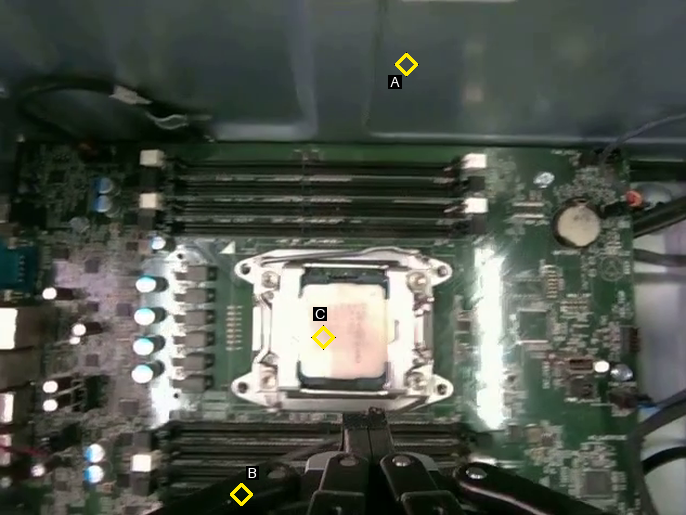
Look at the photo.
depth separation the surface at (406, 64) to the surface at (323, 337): 5.2 centimeters
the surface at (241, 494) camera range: 9.4 centimeters
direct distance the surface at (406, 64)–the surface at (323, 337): 11.8 centimeters
